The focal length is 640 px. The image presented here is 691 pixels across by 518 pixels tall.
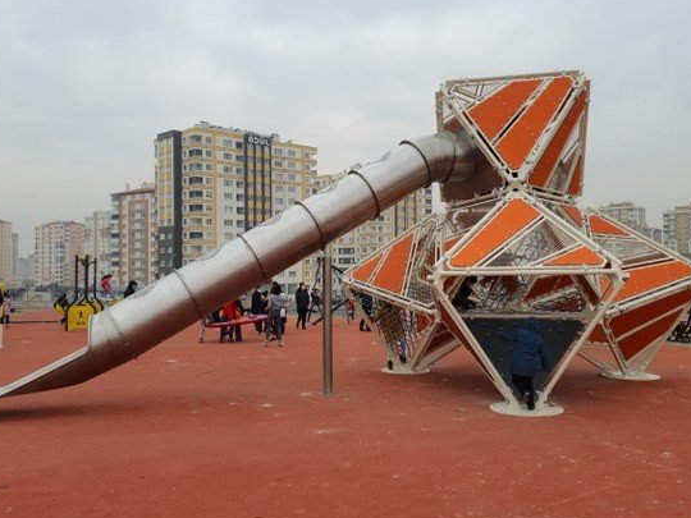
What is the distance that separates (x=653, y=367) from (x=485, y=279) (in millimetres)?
4994

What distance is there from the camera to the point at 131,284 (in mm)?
25925

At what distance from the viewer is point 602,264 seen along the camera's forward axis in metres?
10.9

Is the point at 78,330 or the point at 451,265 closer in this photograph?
the point at 451,265

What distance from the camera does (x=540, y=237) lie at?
14.1 meters

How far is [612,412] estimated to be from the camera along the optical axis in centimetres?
1171

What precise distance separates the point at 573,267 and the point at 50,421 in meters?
9.26

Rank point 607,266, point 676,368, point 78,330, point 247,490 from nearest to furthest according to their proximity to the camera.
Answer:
point 247,490, point 607,266, point 676,368, point 78,330

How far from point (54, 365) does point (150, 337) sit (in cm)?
182

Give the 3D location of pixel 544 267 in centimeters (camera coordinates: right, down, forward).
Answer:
(336, 15, 1094)

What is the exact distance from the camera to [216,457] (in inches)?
341

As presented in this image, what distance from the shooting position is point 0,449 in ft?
29.7

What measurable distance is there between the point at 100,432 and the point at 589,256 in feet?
28.2

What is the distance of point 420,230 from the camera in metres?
16.8

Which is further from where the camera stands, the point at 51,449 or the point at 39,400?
the point at 39,400

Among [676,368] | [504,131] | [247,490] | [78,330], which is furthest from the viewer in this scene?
[78,330]

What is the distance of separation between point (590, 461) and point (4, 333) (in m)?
26.6

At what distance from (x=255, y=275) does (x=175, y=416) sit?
9.92 feet

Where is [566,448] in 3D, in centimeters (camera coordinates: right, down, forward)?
(311, 267, 917)

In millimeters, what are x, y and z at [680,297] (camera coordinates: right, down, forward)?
(7416, 848, 14455)

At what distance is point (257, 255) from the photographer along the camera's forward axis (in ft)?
41.3

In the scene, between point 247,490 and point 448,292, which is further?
point 448,292

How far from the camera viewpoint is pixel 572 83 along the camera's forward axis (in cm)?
1397
